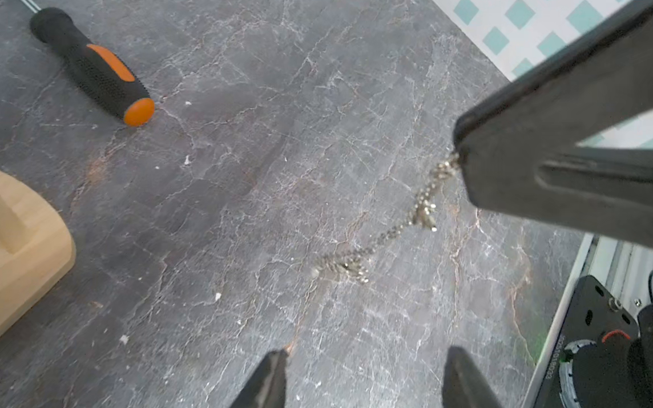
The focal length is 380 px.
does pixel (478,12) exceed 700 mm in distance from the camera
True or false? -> False
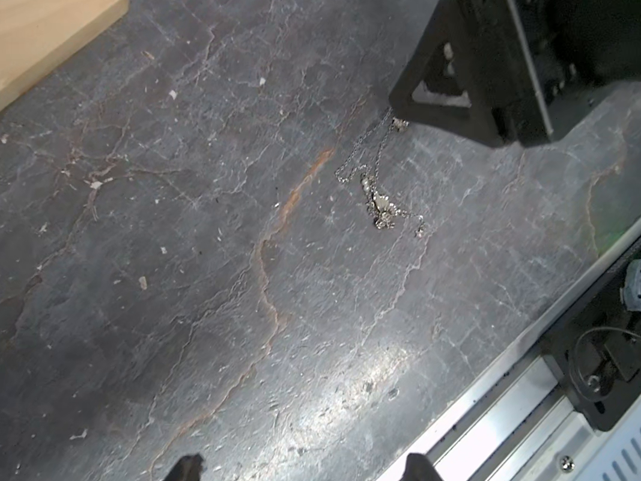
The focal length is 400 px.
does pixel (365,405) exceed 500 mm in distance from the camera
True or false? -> False
